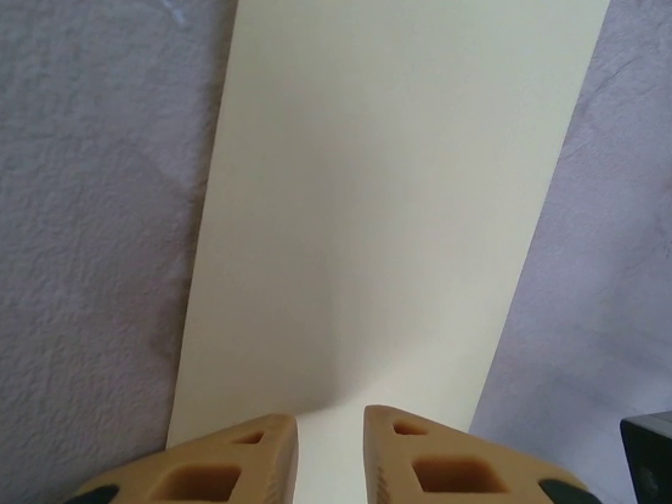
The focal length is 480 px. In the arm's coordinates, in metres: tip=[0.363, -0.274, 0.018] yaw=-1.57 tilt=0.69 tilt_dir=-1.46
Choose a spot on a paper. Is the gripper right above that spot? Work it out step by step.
Paper: pixel (397, 107)
Going straight down, the gripper lands at: (313, 420)
Gap right in the picture ≈ 0.018 m
Gap up in the picture ≈ 0.060 m
Picture right, in the arm's axes = (cos(yaw), sin(yaw)) = (cos(-1.57), sin(-1.57)) = (0.001, -1.000)
Picture up, in the arm's axes = (-sin(yaw), cos(yaw)) = (1.000, 0.001)
Move = gap right × picture right + gap up × picture up = 0.018 × (0.001, -1.000) + 0.060 × (1.000, 0.001) = (0.060, -0.018) m
New position = tip + move = (0.363, -0.274) + (0.060, -0.018) = (0.423, -0.292) m
Distance to move = √(0.060² + (-0.018)²) = 0.063 m
Lined up (within 0.02 m)? 0.063 ≥ 0.02, so no
